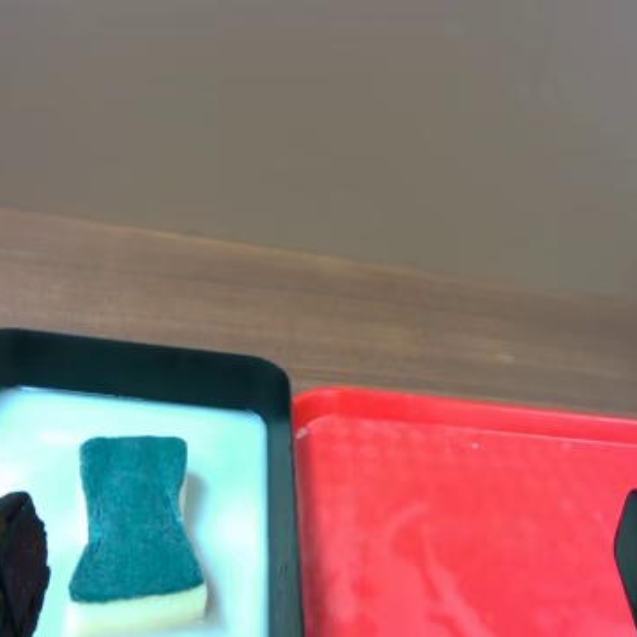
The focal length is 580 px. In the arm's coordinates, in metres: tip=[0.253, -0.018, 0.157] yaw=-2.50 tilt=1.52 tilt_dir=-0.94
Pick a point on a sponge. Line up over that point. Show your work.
Sponge: at (137, 586)
Where the gripper would land: below the image
Offset right in the image: about -0.051 m
Offset up in the image: about 0.084 m
Image right, in the arm's axes = (cos(yaw), sin(yaw)) = (cos(-2.50), sin(-2.50)) = (-0.801, -0.598)
Image up, in the arm's axes = (-sin(yaw), cos(yaw)) = (0.598, -0.801)
Move = offset right * image right + offset up * image up = -0.051 * (-0.801, -0.598) + 0.084 * (0.598, -0.801) = (0.091, -0.037) m
Goal = tip + move = (0.253, -0.018) + (0.091, -0.037) = (0.344, -0.055) m
Length of the move = sqrt(0.091^2 + (-0.037)^2) = 0.098 m
Already lined up (within 0.02 m)? 0.098 >= 0.02, so no
